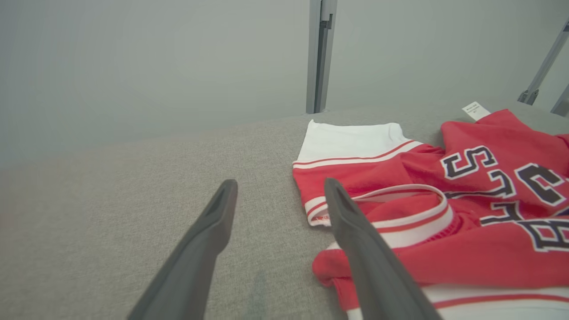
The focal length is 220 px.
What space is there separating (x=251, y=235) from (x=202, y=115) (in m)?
0.499

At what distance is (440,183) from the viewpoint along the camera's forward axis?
0.180 meters

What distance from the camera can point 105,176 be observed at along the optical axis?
0.816ft

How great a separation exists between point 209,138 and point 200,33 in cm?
32.0

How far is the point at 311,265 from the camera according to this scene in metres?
0.151

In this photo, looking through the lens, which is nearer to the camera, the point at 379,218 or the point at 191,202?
the point at 379,218

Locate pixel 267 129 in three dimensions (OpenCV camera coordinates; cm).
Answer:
(-2.4, -3.6, 33.0)

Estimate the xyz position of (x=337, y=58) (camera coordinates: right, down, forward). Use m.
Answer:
(0.154, -0.272, 0.622)

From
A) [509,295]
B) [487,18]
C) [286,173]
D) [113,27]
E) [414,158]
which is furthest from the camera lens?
[487,18]

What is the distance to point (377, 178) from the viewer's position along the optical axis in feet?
0.610

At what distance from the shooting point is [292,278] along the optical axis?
0.474ft

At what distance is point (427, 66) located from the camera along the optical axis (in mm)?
692

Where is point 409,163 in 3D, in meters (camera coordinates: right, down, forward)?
(0.111, 0.010, 0.190)

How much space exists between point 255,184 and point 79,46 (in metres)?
0.522

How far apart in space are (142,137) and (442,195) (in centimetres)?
65.5

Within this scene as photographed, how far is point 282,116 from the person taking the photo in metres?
0.669

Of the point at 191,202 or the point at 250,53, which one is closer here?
the point at 191,202

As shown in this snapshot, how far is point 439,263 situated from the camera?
0.384 feet

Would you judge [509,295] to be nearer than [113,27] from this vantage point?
Yes

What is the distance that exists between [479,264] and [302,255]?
10.5 centimetres

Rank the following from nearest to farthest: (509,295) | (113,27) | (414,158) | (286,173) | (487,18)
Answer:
(509,295), (414,158), (286,173), (113,27), (487,18)

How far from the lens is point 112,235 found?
6.96 inches

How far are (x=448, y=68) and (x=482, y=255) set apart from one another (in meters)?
0.817
